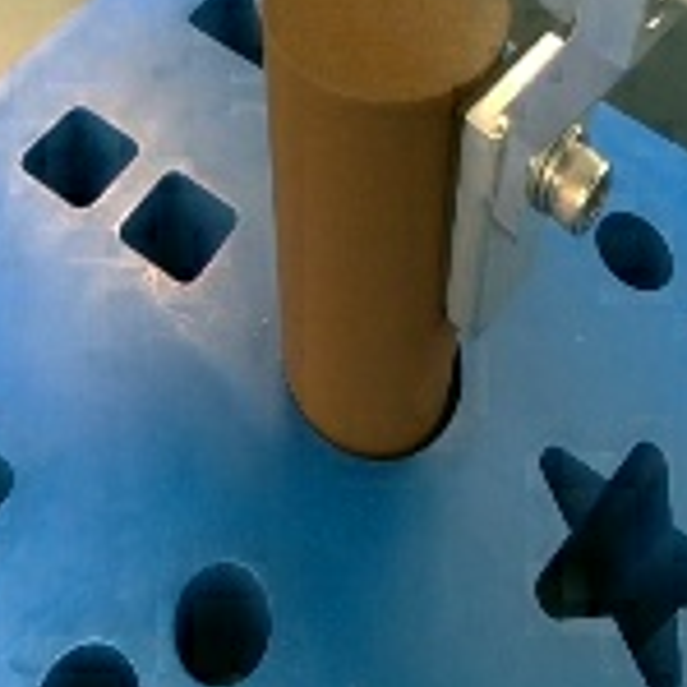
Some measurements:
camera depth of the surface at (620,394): 171 mm
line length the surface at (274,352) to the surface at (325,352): 28 mm
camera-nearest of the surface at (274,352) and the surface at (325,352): the surface at (325,352)
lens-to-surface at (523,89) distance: 104 mm
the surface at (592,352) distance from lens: 176 mm
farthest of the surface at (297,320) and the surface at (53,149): the surface at (53,149)
